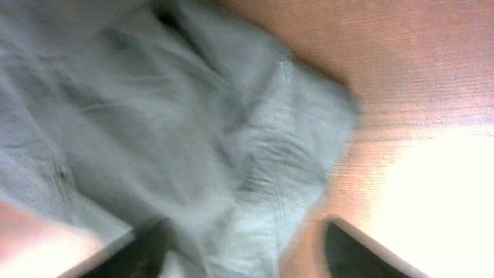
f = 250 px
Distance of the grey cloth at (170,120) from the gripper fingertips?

About 164 millimetres.

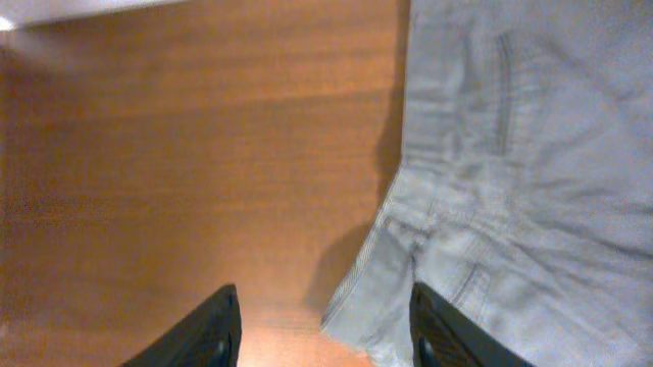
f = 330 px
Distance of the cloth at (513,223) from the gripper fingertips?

About 288 millimetres.

